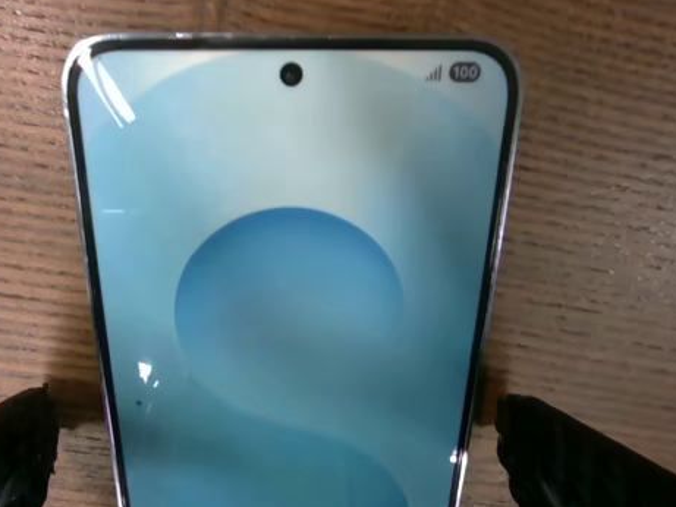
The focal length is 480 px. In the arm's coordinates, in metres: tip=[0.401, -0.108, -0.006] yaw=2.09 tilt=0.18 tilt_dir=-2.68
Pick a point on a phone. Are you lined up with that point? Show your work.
Phone: pixel (294, 160)
Going straight down, the gripper lands at: (282, 418)
Offset right in the image ≈ 0.001 m
Offset up in the image ≈ 0.051 m
Image right, in the arm's axes = (cos(yaw), sin(yaw)) = (cos(2.09), sin(2.09)) = (-0.496, 0.868)
Image up, in the arm's axes = (-sin(yaw), cos(yaw)) = (-0.868, -0.496)
Move = offset right * image right + offset up * image up = 0.001 * (-0.496, 0.868) + 0.051 * (-0.868, -0.496) = (-0.045, -0.024) m
Goal = tip + move = (0.401, -0.108) + (-0.045, -0.024) = (0.356, -0.132) m
Distance to move = sqrt((-0.045)^2 + (-0.024)^2) = 0.051 m
Lined up (within 0.02 m)? 0.051 >= 0.02, so no
